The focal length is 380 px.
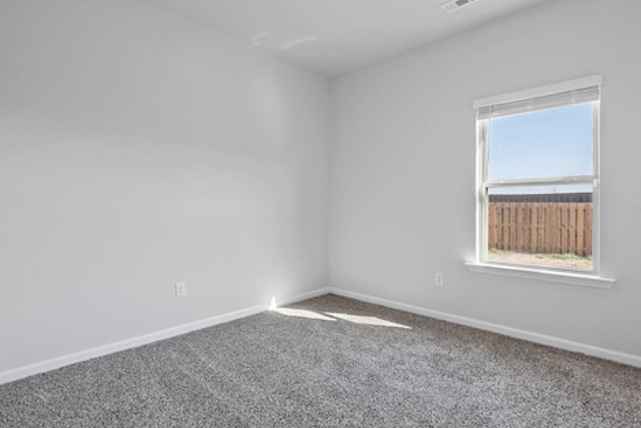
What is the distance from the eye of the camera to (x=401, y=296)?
3908mm

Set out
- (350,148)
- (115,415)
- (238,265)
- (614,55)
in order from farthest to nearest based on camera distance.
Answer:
(350,148), (238,265), (614,55), (115,415)

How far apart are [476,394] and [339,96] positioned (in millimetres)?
3381

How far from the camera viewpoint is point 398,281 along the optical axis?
3924 mm

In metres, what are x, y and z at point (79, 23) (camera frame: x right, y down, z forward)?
(-1.68, -1.33, 2.64)

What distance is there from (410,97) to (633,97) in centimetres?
181

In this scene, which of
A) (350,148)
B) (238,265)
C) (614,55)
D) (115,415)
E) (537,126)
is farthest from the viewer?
(350,148)

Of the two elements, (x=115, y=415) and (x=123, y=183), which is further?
(x=123, y=183)

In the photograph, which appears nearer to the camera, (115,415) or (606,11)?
(115,415)

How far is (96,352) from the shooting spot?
2.75 metres

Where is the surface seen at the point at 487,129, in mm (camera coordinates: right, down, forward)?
(1493, -762, 3281)

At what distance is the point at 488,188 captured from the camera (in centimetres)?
330

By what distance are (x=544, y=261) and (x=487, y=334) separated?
0.76m

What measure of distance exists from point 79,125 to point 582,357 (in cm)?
390

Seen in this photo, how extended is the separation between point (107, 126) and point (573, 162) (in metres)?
3.49

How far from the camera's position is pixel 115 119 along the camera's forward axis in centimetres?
281

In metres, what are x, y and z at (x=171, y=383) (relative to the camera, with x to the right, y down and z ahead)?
(-0.91, 1.03, 2.39)

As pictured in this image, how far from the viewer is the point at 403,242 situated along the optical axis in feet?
12.7

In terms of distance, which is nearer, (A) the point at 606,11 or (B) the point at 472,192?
(A) the point at 606,11

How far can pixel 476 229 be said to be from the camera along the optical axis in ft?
10.9

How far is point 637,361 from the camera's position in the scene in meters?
2.50

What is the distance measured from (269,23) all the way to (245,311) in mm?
2659

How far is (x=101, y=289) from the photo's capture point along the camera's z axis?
2794 millimetres
